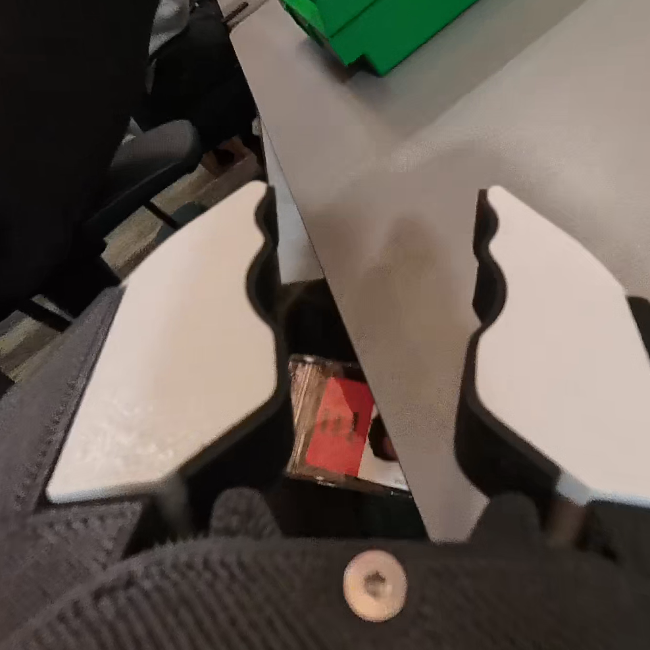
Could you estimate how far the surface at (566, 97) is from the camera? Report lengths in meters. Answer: 0.251 meters
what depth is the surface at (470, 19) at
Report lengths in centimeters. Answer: 33.9 centimeters
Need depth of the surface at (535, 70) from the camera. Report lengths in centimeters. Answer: 27.5 centimeters
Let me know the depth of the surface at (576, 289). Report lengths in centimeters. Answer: 9.1 centimeters
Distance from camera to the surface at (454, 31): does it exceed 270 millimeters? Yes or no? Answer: yes
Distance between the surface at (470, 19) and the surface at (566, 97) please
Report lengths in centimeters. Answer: 13.6 centimeters
